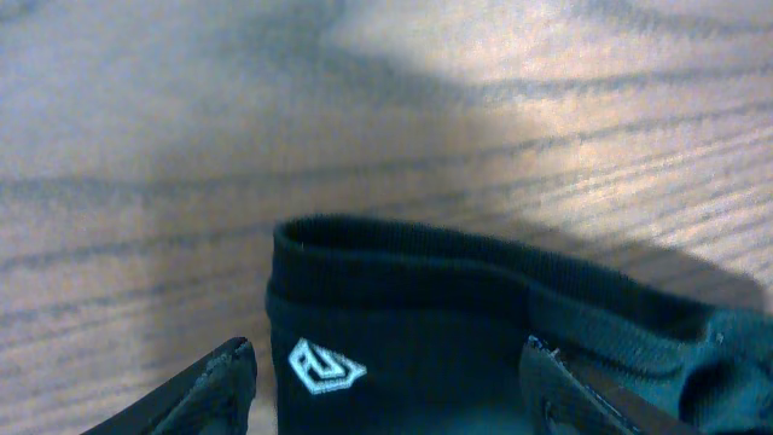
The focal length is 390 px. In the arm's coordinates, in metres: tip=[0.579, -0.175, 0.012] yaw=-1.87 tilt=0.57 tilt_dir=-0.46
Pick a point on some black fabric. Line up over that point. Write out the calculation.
Black fabric: pixel (412, 297)
Where the gripper would land: (383, 351)
Gap right in the image ≈ 0.007 m
Gap up in the image ≈ 0.014 m
Image right, in the arm's axes = (cos(yaw), sin(yaw)) = (cos(-1.87), sin(-1.87)) = (-0.295, -0.956)
Image up, in the arm's axes = (-sin(yaw), cos(yaw)) = (0.956, -0.295)
Move = gap right × image right + gap up × image up = 0.007 × (-0.295, -0.956) + 0.014 × (0.956, -0.295) = (0.011, -0.011) m
Goal = tip + move = (0.579, -0.175) + (0.011, -0.011) = (0.590, -0.186) m
Length of the move = √(0.011² + (-0.011)²) = 0.016 m
Already lined up (within 0.02 m)? 0.016 < 0.02, so yes
